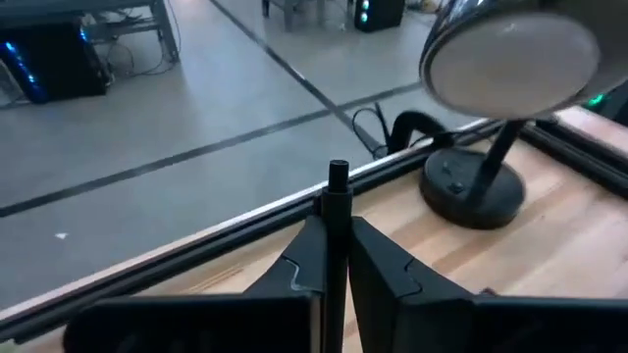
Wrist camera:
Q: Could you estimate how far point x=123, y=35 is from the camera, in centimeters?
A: 282.8 centimeters
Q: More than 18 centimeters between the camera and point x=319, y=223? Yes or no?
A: No
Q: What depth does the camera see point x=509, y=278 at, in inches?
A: 12.7 inches
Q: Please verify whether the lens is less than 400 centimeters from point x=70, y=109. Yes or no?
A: Yes
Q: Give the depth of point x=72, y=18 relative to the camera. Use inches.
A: 80.8 inches
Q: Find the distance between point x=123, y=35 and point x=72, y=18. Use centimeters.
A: 82.4 centimeters
